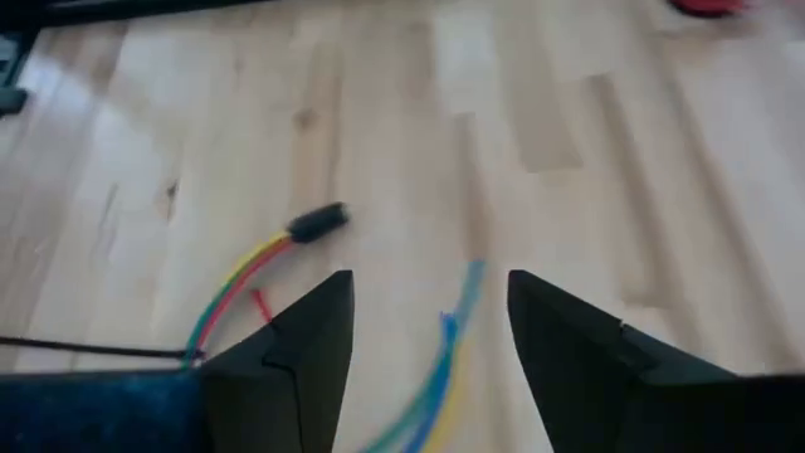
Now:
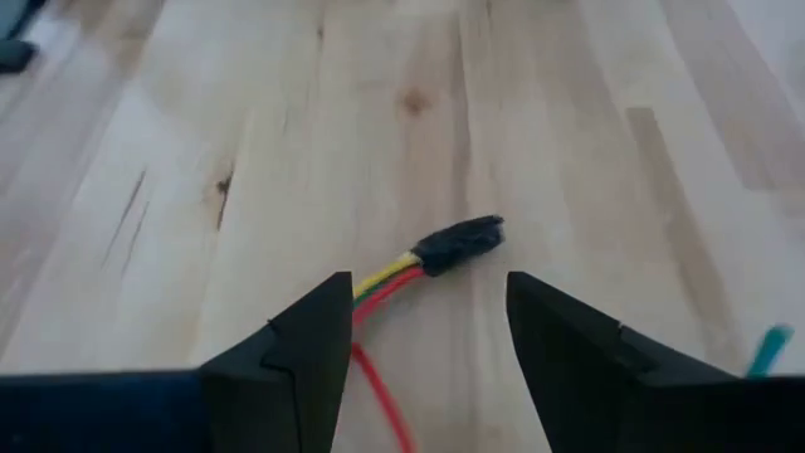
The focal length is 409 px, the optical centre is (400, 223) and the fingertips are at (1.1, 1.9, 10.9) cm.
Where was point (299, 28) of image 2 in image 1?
[224, 63]
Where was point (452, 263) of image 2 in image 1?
[316, 233]
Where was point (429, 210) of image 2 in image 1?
[308, 198]
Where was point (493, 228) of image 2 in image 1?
[343, 208]
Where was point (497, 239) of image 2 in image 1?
[344, 218]
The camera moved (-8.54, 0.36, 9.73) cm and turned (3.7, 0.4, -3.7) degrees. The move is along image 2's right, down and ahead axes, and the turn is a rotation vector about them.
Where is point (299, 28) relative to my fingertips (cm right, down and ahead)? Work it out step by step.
Same point in image 1: (224, 63)
Lens distortion: small
With the camera's turn undone = (224, 63) rotated by (-3.7, -0.4, 3.7) degrees = (234, 82)
Parallax in x = 234 - 299 = -65 px
Pixels from centre = 234 - 400 = -166 px
Depth = (focal length * move right - pixels from centre * move ahead) / parallax = (409 * (-8.54) - (-166) * 9.73) / (-65) = (-3492.86 - (-1615.18)) / (-65) = -1877.68 / (-65) = 28.9 cm
Right of the camera ≈ -7.2 cm
Down from the camera ≈ -13.9 cm
From the fingertips = (right, down, depth) - fingertips = (-7.2, -13.9, 28.9) - (1.1, 1.9, 10.9) = (-8.3, -15.8, 18.0) cm
Is that point where the fingertips would close? no
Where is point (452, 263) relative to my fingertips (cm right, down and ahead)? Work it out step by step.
Same point in image 1: (316, 233)
Lens distortion: small
With the camera's turn undone = (316, 233) rotated by (-3.7, -0.4, 3.7) degrees = (311, 254)
Parallax in x = 311 - 452 = -141 px
Pixels from centre = 311 - 400 = -89 px
Depth = (focal length * move right - pixels from centre * move ahead) / parallax = (409 * (-8.54) - (-89) * 9.73) / (-141) = (-3492.86 - (-865.97)) / (-141) = -2626.89 / (-141) = 18.6 cm
Right of the camera = (x - centre x) * depth / focal length = (452 - 400) * 18.6 / 409 = 2.4 cm
Down from the camera = (y - centre y) * depth / focal length = (263 - 223) * 18.6 / 409 = 1.8 cm
From the fingertips = (right, down, depth) - fingertips = (2.4, 1.8, 18.6) - (1.1, 1.9, 10.9) = (1.3, -0.1, 7.7) cm
Is that point where the fingertips would close? no
